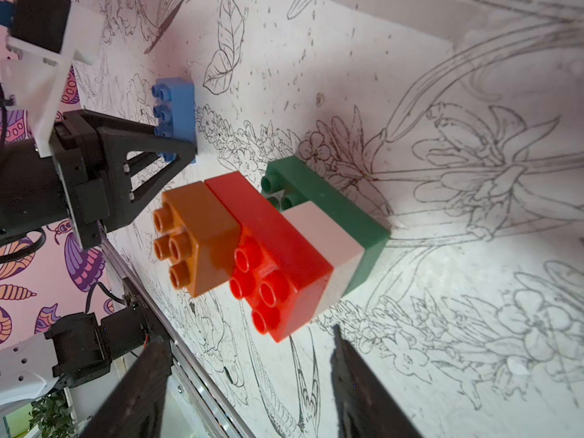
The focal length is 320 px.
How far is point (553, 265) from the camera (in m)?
0.097
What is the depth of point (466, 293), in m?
0.119
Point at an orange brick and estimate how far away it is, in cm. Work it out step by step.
Pixel: (199, 240)
Edges: (170, 190), (221, 284)
Apparent span = sqrt((221 - 170)**2 + (284 - 190)**2) = 107 px
Actual span ~ 4.2 cm
Depth = focal length * actual span / apparent span = 320 * 4.2 / 107 = 12.6 cm
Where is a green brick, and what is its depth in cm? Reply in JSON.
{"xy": [290, 179], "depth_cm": 16.1}
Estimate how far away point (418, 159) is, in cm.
12.3
